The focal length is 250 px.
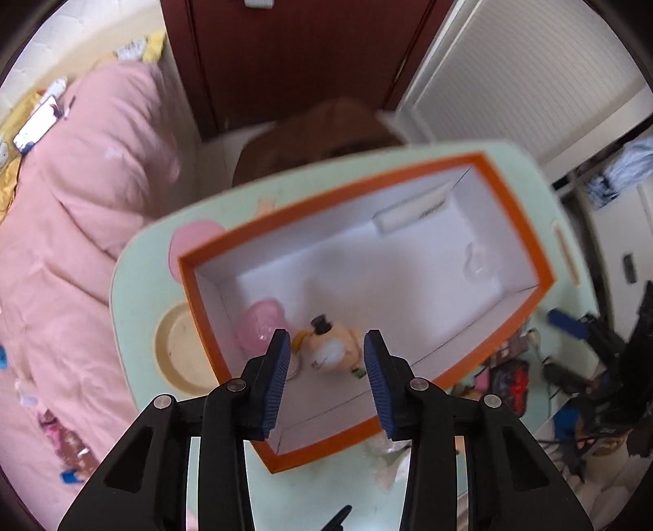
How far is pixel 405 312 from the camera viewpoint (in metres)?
0.189

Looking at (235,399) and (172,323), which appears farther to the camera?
(172,323)

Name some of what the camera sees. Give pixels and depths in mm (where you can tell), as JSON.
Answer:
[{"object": "white tube", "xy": [412, 210], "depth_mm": 197}, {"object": "pink bed", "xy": [69, 212]}, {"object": "orange box", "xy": [518, 315], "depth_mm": 133}, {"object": "round cream dish", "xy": [179, 351], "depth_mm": 180}, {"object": "small plush toy", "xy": [332, 344], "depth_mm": 145}]

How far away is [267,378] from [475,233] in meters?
0.227

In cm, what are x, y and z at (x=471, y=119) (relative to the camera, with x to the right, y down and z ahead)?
(47.5, -49.6, 59.3)

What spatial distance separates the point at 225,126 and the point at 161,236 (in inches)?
30.70

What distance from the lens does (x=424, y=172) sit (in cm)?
16.5

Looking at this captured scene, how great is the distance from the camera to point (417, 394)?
70 millimetres

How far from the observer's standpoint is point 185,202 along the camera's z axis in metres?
0.529

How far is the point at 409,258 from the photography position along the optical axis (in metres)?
0.201

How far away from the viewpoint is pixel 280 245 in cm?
17.1

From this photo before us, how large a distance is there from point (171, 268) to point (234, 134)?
82.7 cm

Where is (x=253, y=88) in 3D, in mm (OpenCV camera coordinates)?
(-227, -594, 622)

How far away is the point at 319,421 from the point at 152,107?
1.734 feet

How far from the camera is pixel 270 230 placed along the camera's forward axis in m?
0.147

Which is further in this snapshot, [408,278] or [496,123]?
[496,123]

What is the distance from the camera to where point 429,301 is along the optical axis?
0.193m

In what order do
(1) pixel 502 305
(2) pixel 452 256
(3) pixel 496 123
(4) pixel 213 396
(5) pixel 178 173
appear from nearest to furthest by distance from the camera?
(4) pixel 213 396 < (1) pixel 502 305 < (2) pixel 452 256 < (5) pixel 178 173 < (3) pixel 496 123
